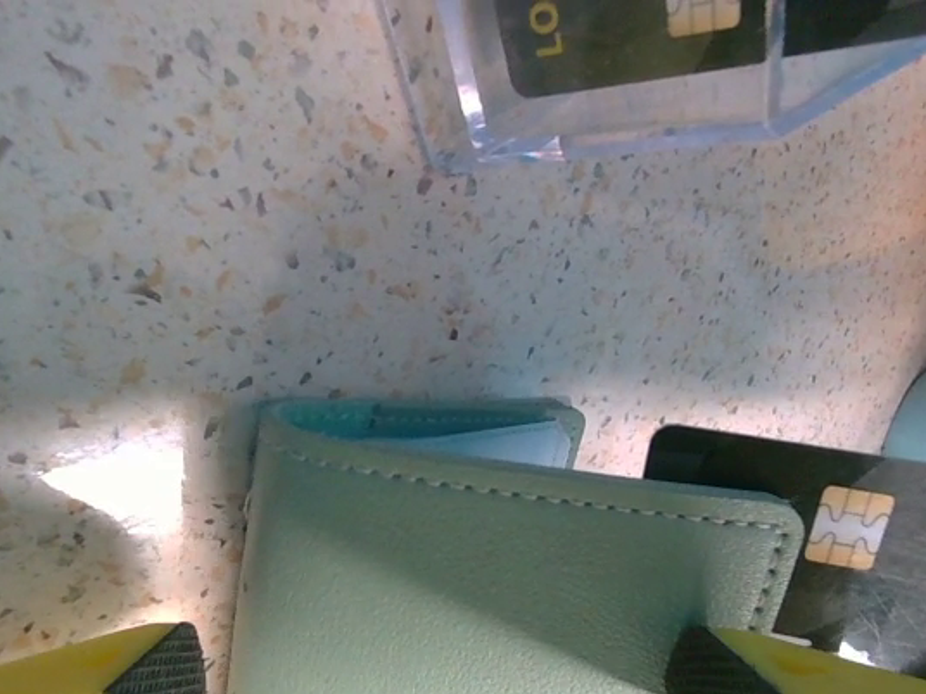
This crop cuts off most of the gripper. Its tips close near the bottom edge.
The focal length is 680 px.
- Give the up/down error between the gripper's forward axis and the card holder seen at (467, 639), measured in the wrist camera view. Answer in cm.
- 0.2 cm up.
